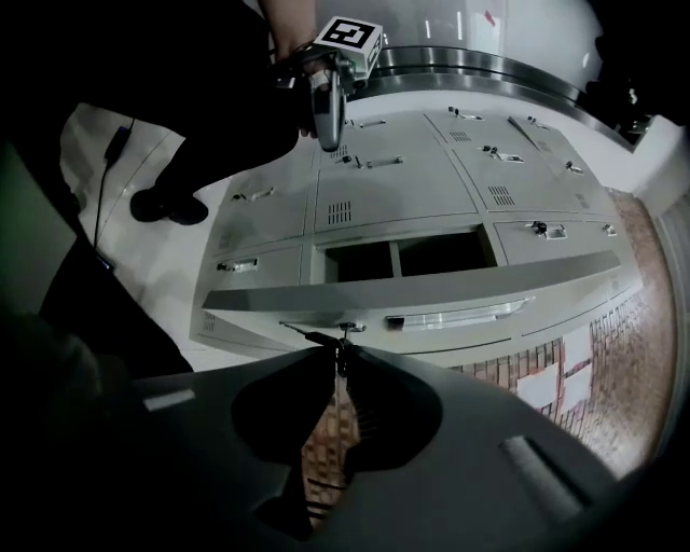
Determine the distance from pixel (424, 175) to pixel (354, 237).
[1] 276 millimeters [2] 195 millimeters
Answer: 1
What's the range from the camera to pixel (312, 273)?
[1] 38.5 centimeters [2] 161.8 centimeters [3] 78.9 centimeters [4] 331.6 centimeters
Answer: 1
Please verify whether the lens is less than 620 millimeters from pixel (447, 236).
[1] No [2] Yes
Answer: 2
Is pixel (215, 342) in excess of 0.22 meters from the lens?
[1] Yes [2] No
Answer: 1
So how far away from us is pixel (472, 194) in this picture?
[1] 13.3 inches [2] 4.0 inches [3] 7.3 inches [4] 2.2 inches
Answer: 1
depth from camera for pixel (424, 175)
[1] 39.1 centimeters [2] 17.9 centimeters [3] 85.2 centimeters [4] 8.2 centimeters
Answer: 1
